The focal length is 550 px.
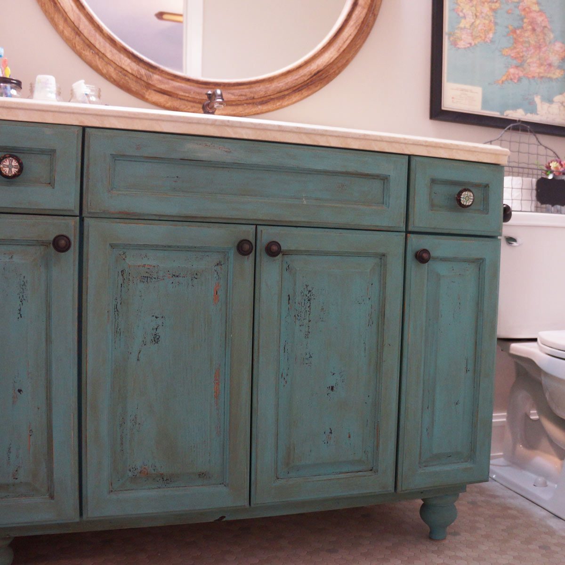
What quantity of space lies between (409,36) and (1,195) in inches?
51.0

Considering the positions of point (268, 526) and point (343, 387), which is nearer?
point (343, 387)

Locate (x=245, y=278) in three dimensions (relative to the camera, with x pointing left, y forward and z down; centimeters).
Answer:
(7, 101, -1)

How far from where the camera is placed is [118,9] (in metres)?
1.37

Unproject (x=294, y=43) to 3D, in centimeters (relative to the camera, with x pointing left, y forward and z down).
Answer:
(-3, 152, -67)

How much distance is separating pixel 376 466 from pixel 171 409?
17.3 inches

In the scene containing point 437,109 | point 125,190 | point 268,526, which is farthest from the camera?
point 437,109

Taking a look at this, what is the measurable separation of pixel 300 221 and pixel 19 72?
834 mm

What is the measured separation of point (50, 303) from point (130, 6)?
86 centimetres

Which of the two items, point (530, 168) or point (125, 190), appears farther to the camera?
point (530, 168)

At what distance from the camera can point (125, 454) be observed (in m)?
0.98

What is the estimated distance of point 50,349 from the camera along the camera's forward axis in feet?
3.08

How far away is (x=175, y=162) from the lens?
0.97 meters

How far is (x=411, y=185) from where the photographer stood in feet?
3.64

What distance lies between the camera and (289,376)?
3.45 feet

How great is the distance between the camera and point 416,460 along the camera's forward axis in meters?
1.14

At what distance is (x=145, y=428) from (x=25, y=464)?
8.2 inches

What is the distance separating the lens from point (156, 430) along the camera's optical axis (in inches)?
39.2

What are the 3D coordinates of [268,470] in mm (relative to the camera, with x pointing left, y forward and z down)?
(28, 1049, 362)

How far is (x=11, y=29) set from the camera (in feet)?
4.33

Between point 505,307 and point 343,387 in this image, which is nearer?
point 343,387

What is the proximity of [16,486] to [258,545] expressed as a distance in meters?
0.55

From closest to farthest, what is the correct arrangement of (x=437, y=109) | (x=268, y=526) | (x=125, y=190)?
(x=125, y=190) → (x=268, y=526) → (x=437, y=109)
